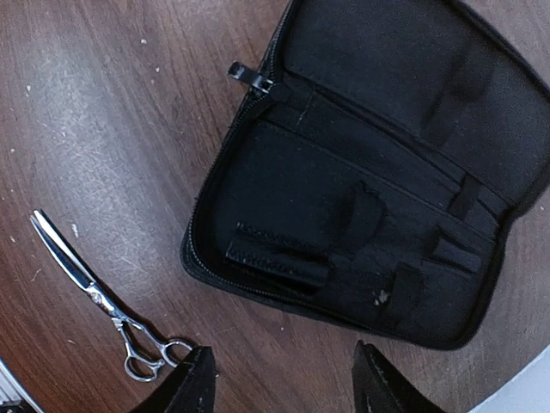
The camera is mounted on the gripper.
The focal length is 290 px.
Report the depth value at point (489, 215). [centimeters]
The depth is 17.7 cm.

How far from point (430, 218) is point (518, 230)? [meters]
Around 0.118 m.

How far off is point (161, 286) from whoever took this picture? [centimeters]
The depth is 16.9 cm.

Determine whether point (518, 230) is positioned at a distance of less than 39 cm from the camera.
yes

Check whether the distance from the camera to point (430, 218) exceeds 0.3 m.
no

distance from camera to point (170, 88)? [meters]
It's 0.150 m away.

